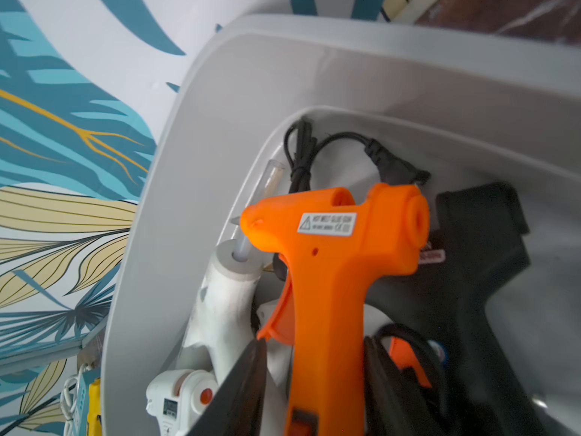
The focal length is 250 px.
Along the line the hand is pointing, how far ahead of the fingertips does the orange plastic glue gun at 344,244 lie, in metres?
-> 0.006 m
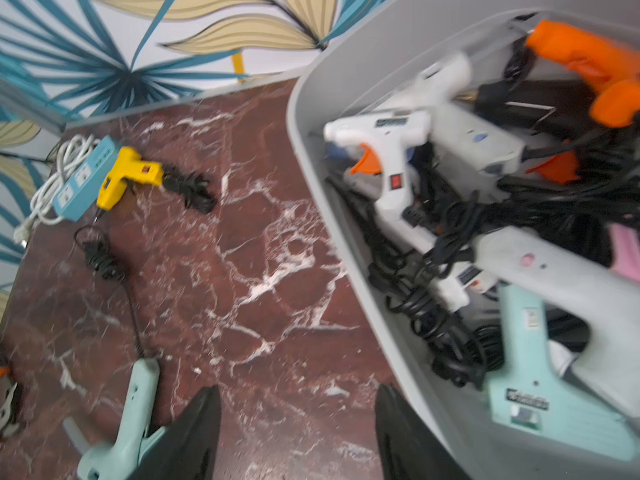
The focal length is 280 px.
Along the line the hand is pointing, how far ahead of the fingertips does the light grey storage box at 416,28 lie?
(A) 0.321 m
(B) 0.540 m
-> A
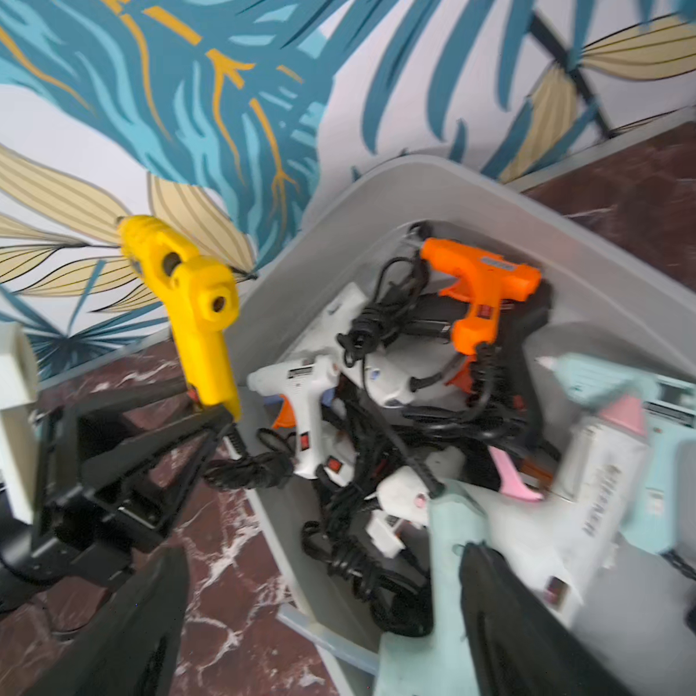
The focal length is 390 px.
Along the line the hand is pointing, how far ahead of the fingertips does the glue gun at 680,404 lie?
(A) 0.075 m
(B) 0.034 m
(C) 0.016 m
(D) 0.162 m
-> D
